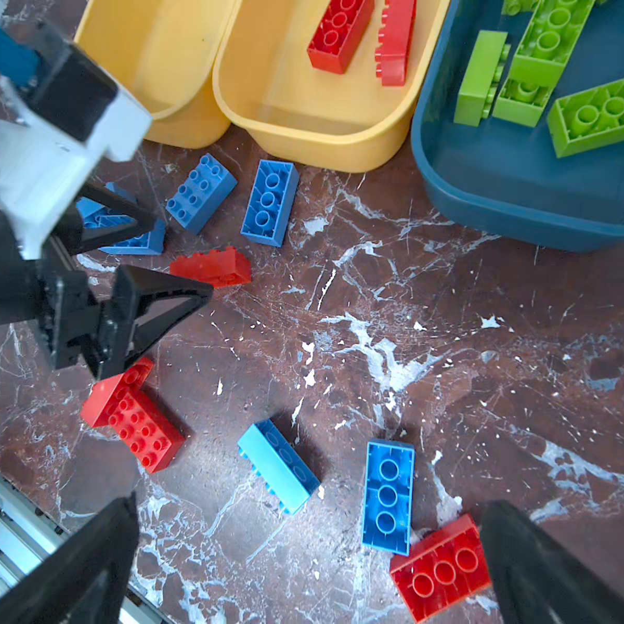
**If this picture were rotated 90 degrees clockwise, which of the red lego at (440,575) or the blue brick at (388,456) would be further left?**
the red lego

**Suppose the blue lego at (291,482) is to be moved into the blue brick at (388,456)'s column of the photo. Is the needed shift toward the right?**
yes

**To slide the red lego at (440,575) to the nearest side edge of the photo, which way should it move, right or left?**
right

**If the photo is trimmed a little at a time from the top, which of the blue brick at (388,456) or the red lego at (440,575) gets cut off first?**
the blue brick

